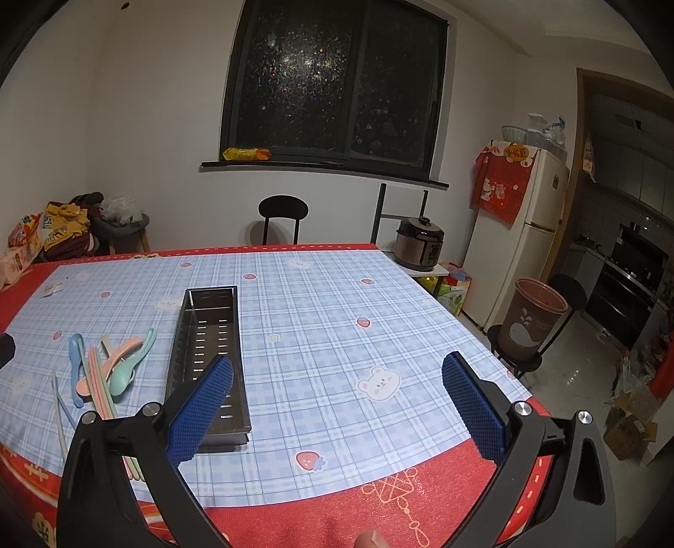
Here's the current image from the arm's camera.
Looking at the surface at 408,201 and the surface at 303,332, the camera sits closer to the surface at 303,332.
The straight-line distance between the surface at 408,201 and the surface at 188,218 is 1.36 m.
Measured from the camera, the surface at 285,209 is 1.21 m away.
